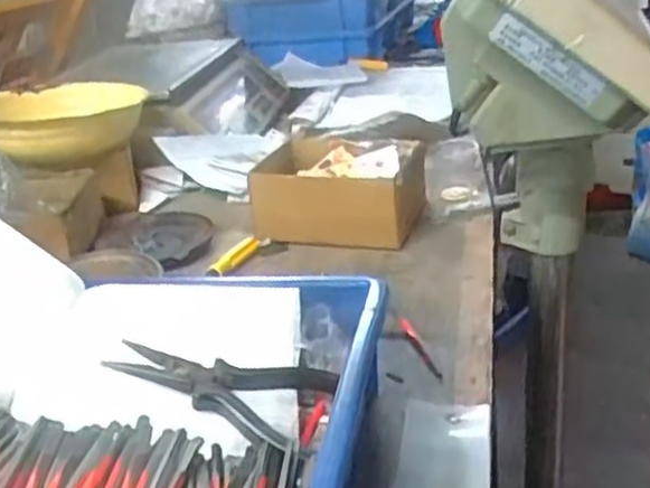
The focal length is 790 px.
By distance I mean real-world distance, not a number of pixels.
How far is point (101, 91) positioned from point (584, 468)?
974 mm

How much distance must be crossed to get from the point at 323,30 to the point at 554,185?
77.9 cm

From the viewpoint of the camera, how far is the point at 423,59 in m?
1.43

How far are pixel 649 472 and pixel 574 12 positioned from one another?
3.534 ft

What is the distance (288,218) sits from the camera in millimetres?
738

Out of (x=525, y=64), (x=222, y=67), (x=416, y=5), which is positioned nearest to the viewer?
(x=525, y=64)

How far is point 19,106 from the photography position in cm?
90.6

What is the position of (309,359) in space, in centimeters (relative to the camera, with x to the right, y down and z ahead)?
(-1.0, 7.6, 51.9)

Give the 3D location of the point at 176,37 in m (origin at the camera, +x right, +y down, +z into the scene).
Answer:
(-0.253, -0.351, 1.336)

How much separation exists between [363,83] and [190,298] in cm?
76.9

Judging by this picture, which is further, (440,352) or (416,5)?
(416,5)

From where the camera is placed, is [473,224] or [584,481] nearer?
[473,224]

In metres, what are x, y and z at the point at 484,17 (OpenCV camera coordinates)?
(0.098, -0.140, 0.489)

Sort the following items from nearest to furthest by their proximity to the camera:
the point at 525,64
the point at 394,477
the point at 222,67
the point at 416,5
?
the point at 394,477
the point at 525,64
the point at 222,67
the point at 416,5

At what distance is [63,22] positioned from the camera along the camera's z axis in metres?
1.07

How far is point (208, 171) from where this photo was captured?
87.7cm

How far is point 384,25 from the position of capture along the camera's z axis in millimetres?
1441

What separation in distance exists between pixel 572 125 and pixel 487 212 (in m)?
0.26

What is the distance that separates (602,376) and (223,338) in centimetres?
119.2

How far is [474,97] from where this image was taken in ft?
1.81

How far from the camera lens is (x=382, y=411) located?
1.692 feet

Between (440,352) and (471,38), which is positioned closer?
(471,38)

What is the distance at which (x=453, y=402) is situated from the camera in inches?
20.38
